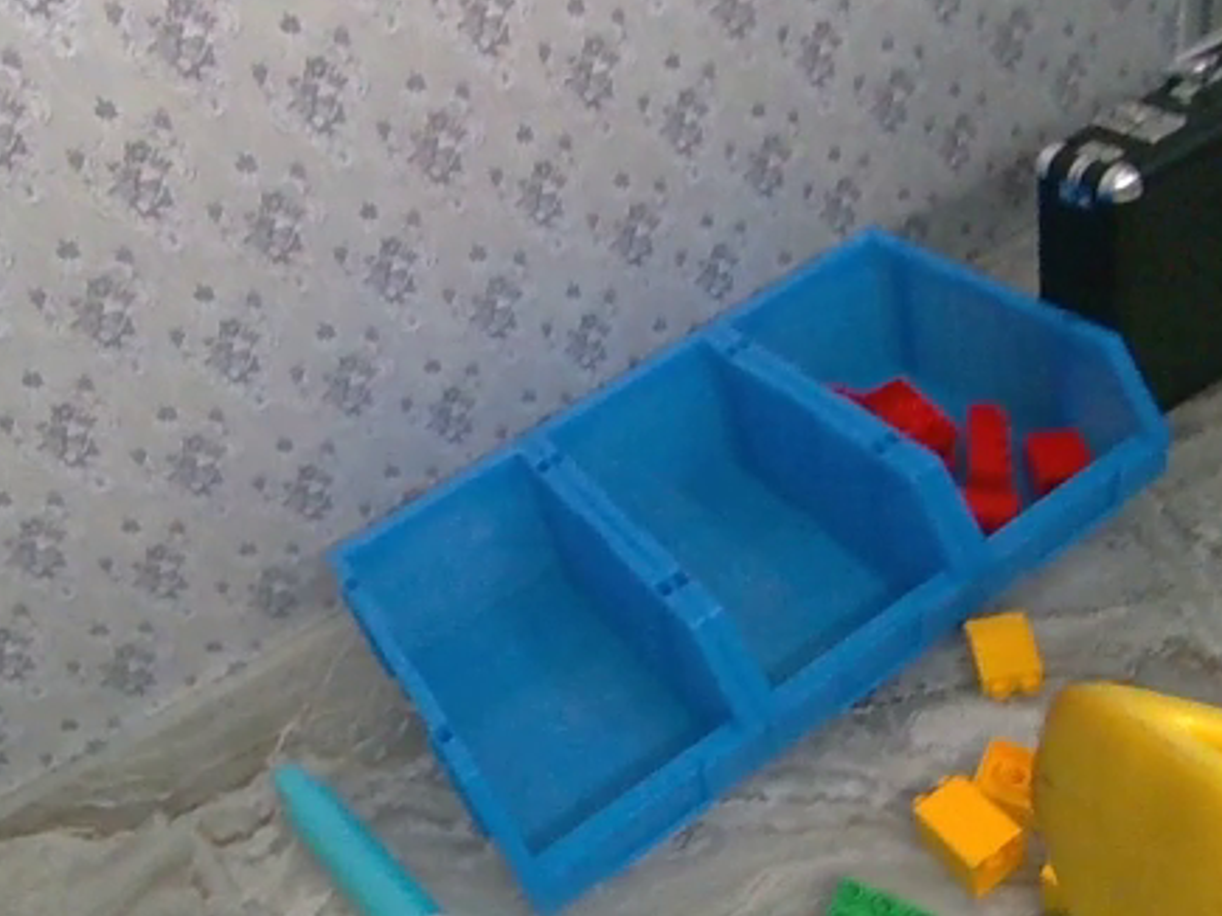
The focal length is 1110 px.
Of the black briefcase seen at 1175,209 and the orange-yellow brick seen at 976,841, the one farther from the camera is the black briefcase.
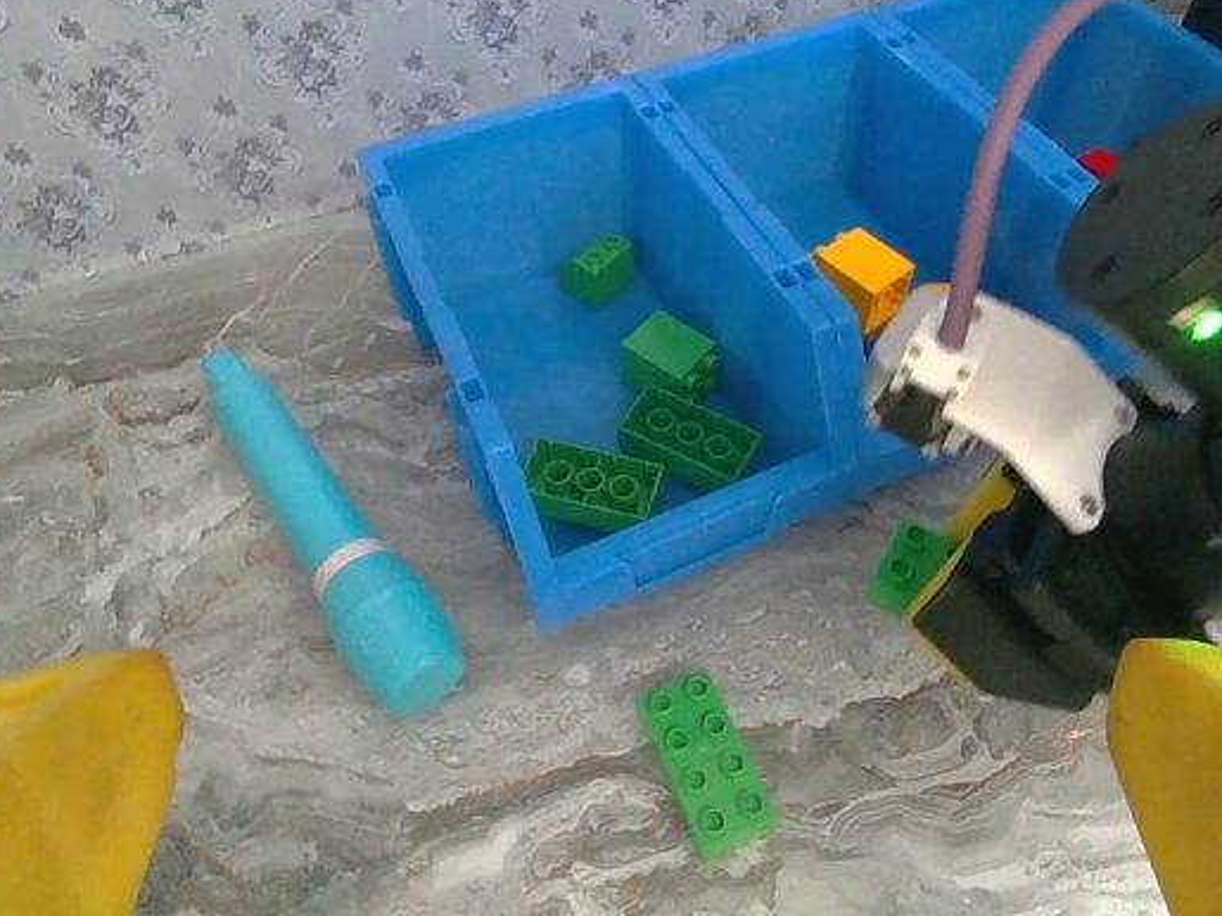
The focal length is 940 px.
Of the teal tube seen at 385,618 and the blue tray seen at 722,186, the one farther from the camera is the blue tray.
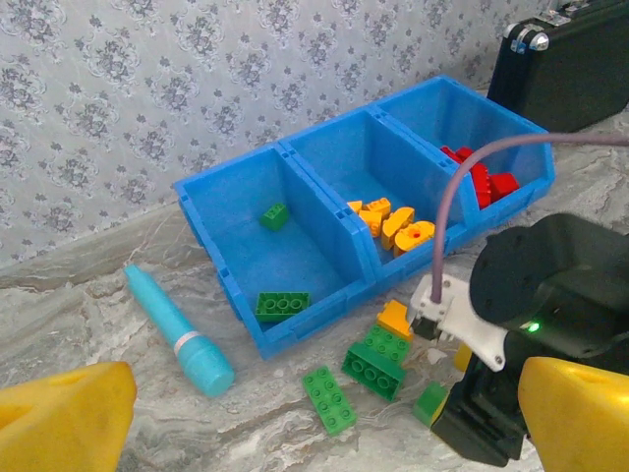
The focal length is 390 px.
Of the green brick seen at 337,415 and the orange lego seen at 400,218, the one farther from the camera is the orange lego.
